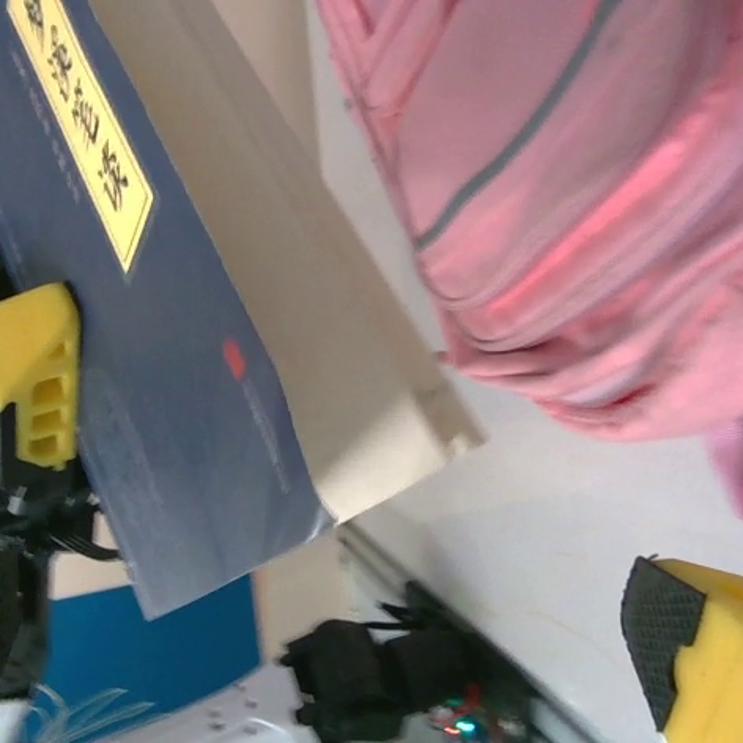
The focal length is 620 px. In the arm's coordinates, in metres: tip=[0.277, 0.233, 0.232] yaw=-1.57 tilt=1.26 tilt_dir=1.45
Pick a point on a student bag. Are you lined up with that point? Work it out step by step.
Student bag: pixel (567, 177)
Where the gripper would land if it went straight down: right of the picture
Gap right in the picture ≈ -0.142 m
Gap up in the picture ≈ 0.050 m
Picture right, in the arm's axes = (cos(yaw), sin(yaw)) = (cos(-1.57), sin(-1.57)) = (0.001, -1.000)
Picture up, in the arm's axes = (-sin(yaw), cos(yaw)) = (1.000, 0.001)
Move = gap right · picture right + gap up · picture up = -0.142 · (0.001, -1.000) + 0.050 · (1.000, 0.001) = (0.050, 0.142) m
Target = tip + move = (0.277, 0.233) + (0.050, 0.142) = (0.327, 0.375) m
Distance to move = √(0.050² + 0.142²) = 0.151 m
Lined up (within 0.02 m)? 0.151 ≥ 0.02, so no
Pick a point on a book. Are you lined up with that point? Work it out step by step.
Book: pixel (173, 334)
Where the gripper would land if it went straight down: right of the picture
Gap right in the picture ≈ -0.065 m
Gap up in the picture ≈ 0.022 m
Picture right, in the arm's axes = (cos(yaw), sin(yaw)) = (cos(-1.57), sin(-1.57)) = (0.001, -1.000)
Picture up, in the arm's axes = (-sin(yaw), cos(yaw)) = (1.000, 0.001)
Move = gap right · picture right + gap up · picture up = -0.065 · (0.001, -1.000) + 0.022 · (1.000, 0.001) = (0.022, 0.065) m
Target = tip + move = (0.277, 0.233) + (0.022, 0.065) = (0.299, 0.298) m
Distance to move = √(0.022² + 0.065²) = 0.069 m
Lined up (within 0.02 m)? 0.069 ≥ 0.02, so no
